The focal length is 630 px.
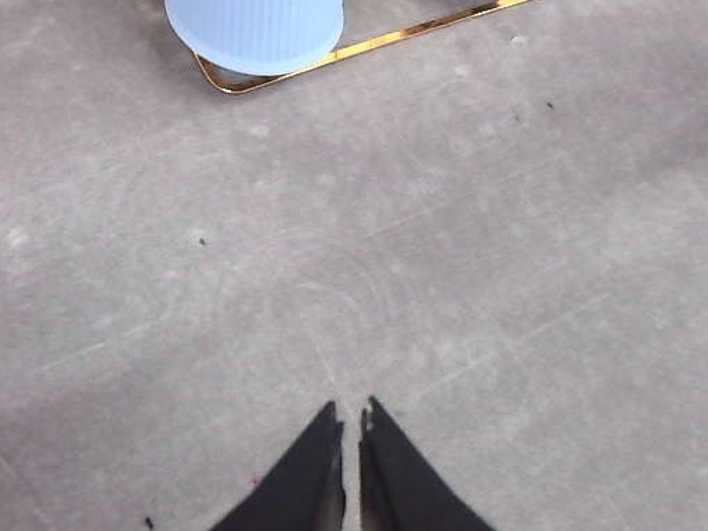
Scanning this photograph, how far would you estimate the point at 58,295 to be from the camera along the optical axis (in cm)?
27.9

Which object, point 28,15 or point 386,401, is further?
point 28,15

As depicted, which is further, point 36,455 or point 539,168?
point 539,168

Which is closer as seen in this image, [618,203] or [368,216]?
[368,216]

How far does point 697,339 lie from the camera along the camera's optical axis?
12.89 inches

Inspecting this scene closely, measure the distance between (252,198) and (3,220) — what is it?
0.370 ft

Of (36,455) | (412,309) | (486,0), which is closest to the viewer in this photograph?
(36,455)

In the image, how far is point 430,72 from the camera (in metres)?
0.37

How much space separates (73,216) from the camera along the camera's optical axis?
29.4 centimetres

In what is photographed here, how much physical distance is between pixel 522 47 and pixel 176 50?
8.06 inches

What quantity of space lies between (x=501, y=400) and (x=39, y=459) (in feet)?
0.66

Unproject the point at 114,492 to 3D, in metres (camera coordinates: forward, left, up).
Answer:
(0.251, 0.096, -0.091)

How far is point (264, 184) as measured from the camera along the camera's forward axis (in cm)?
32.0

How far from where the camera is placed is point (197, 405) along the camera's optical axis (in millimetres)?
271

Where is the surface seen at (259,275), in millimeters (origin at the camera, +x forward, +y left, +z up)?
(299, 45, -5)

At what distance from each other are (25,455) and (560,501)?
22.7 centimetres

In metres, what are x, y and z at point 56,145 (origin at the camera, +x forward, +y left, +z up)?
(0.307, 0.145, 0.058)

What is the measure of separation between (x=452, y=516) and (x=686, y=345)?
28.9cm

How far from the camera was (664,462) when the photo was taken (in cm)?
29.8

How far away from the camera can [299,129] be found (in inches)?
13.24

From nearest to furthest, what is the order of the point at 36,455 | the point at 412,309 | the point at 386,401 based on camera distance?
the point at 36,455, the point at 386,401, the point at 412,309

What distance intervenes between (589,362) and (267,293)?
0.531 feet

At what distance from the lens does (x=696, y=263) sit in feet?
1.14
